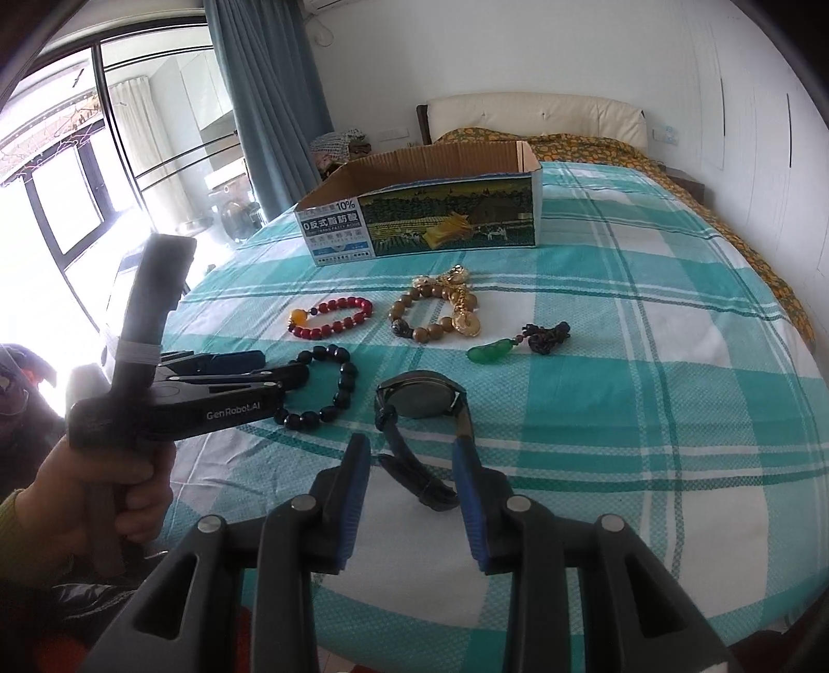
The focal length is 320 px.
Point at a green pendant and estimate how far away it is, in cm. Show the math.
Pixel: (487, 353)
Edge pixels: (468, 358), (513, 346)
Size in the image = sqrt((513 - 468)**2 + (358 - 346)**2) = 47 px
True size ~ 3.3 cm
Depth = focal length * true size / size in the image = 320 * 3.3 / 47 = 22.5 cm
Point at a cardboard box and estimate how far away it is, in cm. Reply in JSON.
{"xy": [453, 194], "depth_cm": 29.0}
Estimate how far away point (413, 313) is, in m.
0.269
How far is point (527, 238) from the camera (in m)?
0.309
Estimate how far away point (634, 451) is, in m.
0.139
